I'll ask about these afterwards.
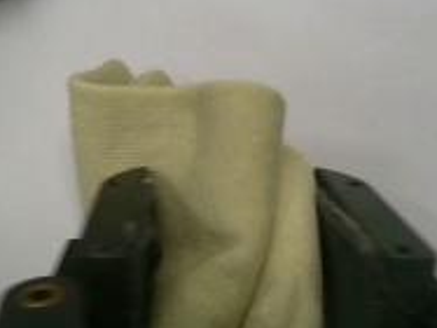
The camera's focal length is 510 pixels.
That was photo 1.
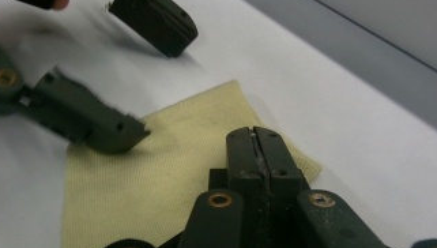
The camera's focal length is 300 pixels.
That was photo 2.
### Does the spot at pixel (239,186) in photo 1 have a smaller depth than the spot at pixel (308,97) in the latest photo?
yes

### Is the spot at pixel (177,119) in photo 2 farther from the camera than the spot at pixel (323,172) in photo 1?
yes

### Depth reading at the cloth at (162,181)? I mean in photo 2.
104 millimetres

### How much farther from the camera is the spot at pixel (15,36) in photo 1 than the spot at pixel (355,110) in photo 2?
38 millimetres

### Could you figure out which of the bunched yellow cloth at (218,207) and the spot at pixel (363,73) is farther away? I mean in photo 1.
the spot at pixel (363,73)

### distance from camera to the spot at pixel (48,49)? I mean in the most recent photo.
174 millimetres

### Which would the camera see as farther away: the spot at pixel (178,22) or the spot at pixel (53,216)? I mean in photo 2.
the spot at pixel (178,22)

